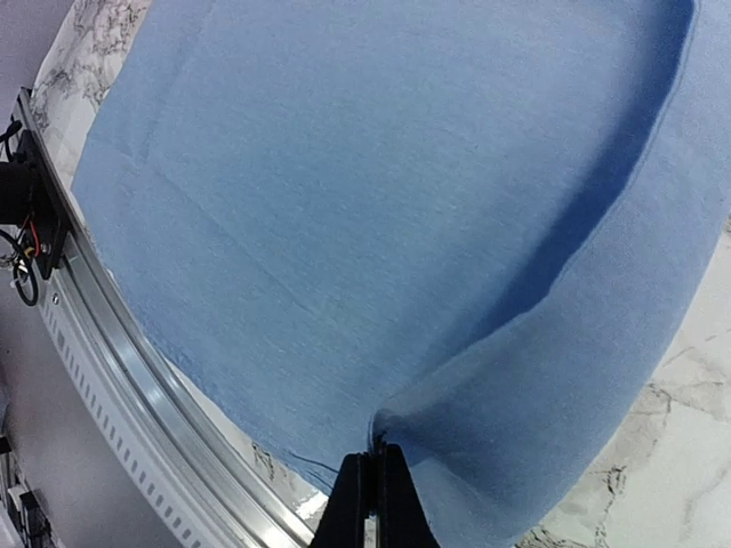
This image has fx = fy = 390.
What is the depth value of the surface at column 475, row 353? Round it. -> 13 centimeters
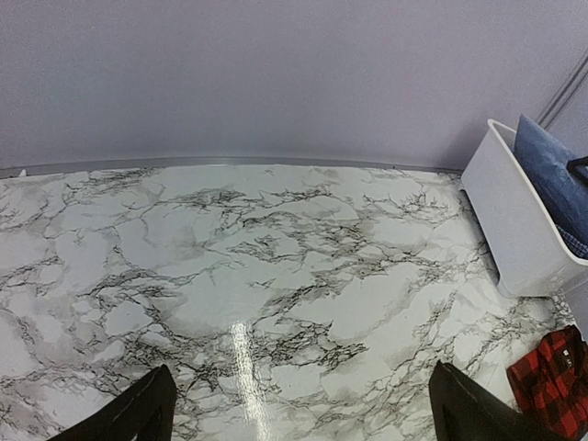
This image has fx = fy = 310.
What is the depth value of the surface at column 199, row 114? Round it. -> 43 centimeters
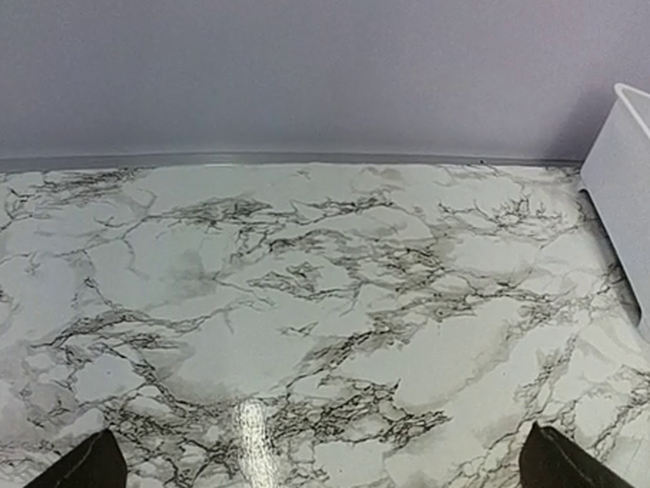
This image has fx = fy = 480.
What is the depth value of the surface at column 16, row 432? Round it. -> 30 centimeters
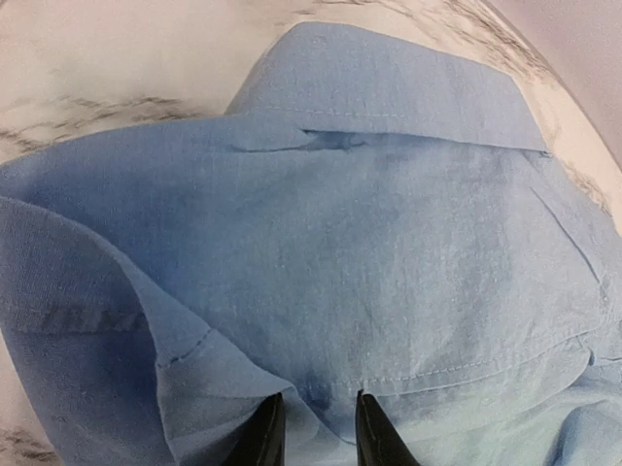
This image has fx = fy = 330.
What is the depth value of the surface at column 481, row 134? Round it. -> 15 centimeters
